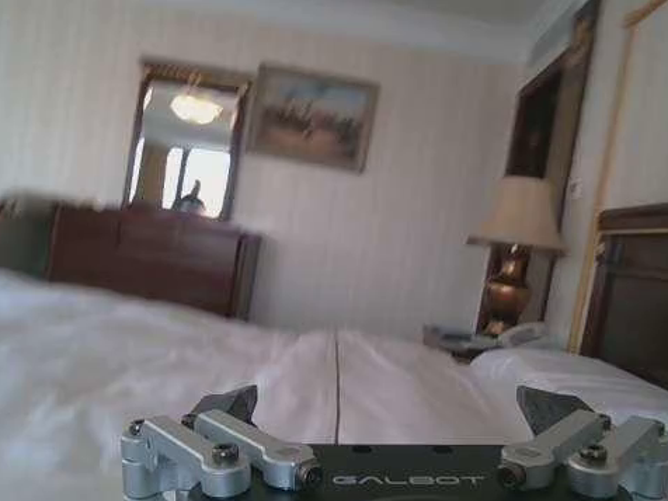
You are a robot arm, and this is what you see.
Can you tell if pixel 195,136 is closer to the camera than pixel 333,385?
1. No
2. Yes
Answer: 1.
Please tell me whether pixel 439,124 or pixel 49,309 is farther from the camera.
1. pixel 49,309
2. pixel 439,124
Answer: 2.
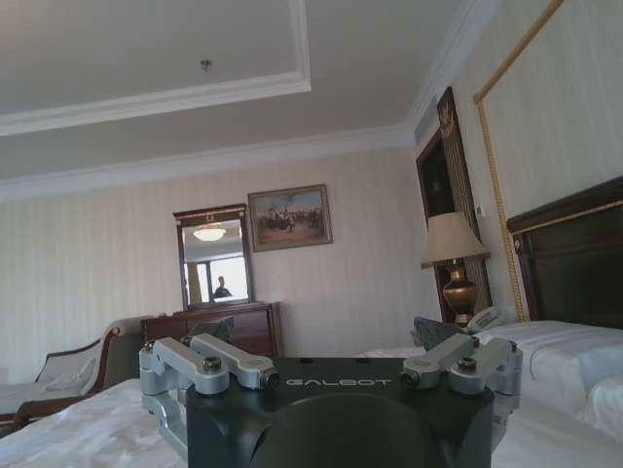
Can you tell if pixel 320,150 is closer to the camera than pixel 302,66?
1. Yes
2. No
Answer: 2.
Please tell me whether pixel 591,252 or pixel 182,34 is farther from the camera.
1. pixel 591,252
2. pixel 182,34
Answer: 2.
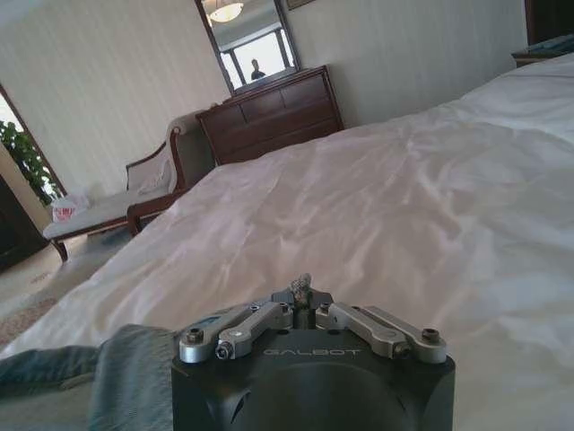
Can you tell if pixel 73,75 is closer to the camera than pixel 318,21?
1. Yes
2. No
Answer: 2.
